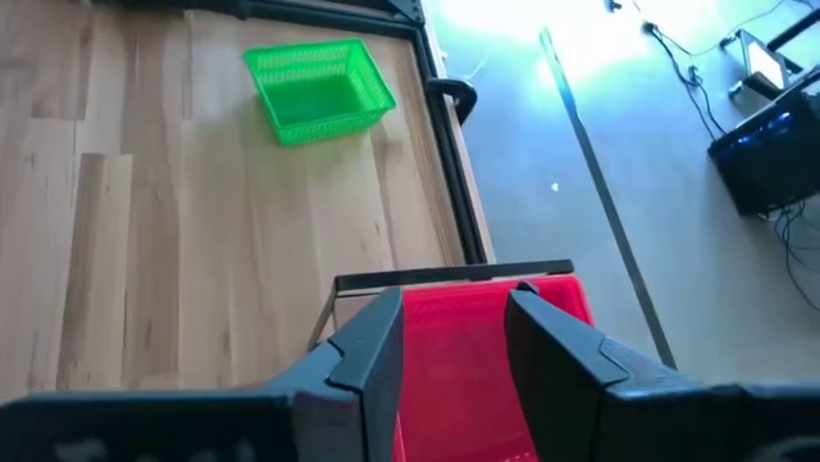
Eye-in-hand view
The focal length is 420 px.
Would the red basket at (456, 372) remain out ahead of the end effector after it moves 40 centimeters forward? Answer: No.
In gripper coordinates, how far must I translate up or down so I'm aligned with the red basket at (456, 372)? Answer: 15.4 centimeters down.
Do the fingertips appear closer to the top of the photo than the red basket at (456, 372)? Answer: Yes.
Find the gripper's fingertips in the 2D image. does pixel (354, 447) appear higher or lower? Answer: Lower.
